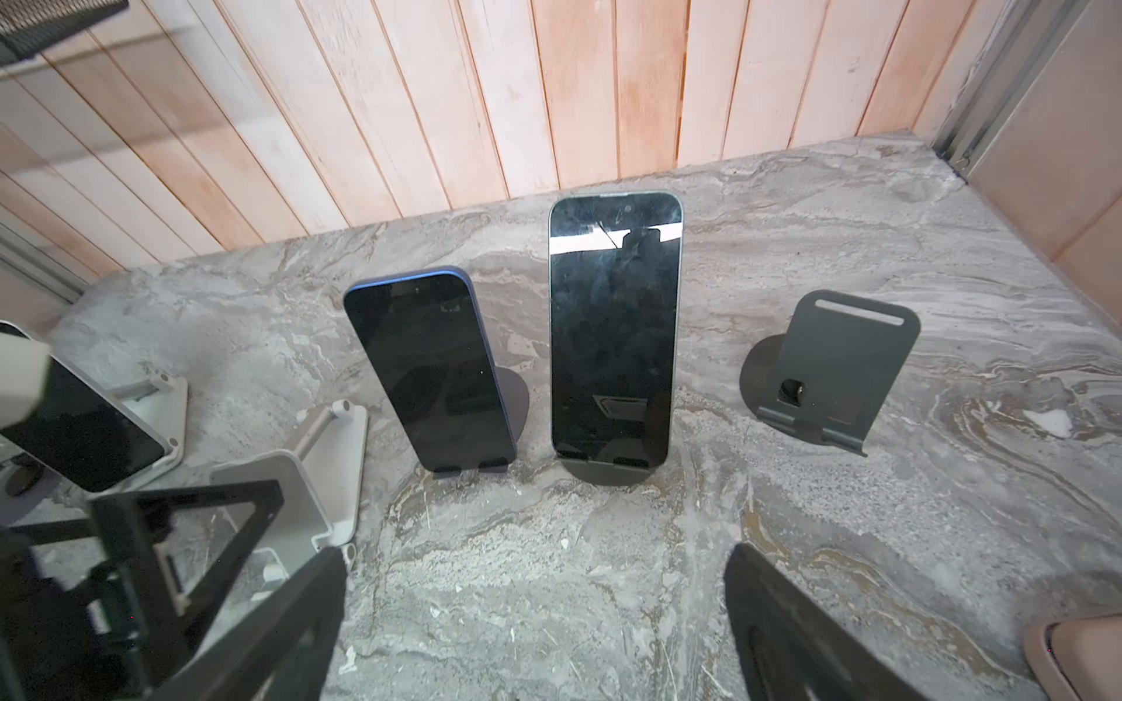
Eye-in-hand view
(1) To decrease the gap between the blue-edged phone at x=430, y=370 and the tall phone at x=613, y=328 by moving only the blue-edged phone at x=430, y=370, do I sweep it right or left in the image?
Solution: right
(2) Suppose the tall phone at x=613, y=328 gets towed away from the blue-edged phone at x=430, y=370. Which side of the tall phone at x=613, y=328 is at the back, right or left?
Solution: left
